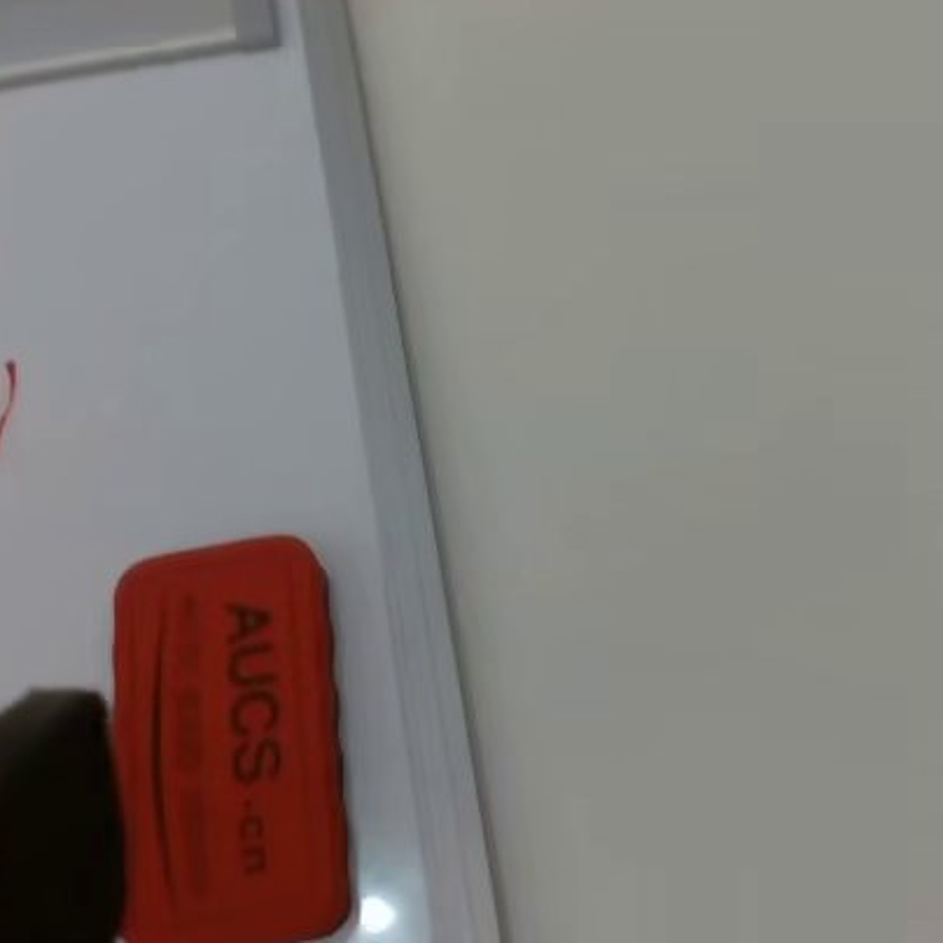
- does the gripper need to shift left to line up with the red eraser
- Yep.
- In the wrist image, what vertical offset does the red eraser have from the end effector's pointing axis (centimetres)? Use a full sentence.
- To bring the jaws onto the red eraser vertically in the wrist view, the gripper should travel 18.6cm down.
